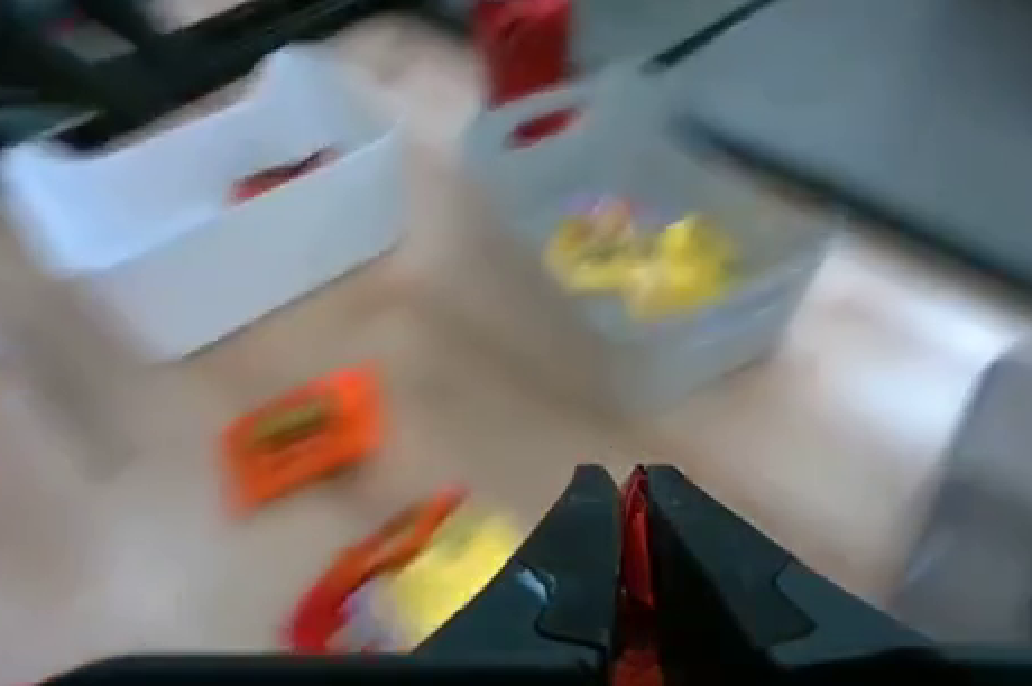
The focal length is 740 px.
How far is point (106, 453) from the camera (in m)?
0.38
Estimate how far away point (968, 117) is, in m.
2.14
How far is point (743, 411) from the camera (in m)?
0.40
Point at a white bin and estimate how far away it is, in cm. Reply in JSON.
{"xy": [189, 261], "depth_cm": 37.9}
